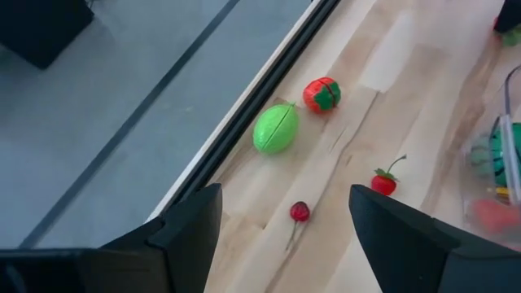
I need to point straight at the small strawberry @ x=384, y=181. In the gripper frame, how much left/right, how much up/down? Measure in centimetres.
12.0 to the right / 7.4 down
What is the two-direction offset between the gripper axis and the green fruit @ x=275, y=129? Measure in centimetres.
0.4 to the right / 2.9 down
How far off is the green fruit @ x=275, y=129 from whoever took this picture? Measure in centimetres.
31.3
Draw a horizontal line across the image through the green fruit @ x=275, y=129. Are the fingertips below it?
yes
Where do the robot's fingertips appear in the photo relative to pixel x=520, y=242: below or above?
above
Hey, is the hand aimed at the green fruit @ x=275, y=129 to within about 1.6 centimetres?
no
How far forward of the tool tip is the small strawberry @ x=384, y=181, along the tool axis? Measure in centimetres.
15.6
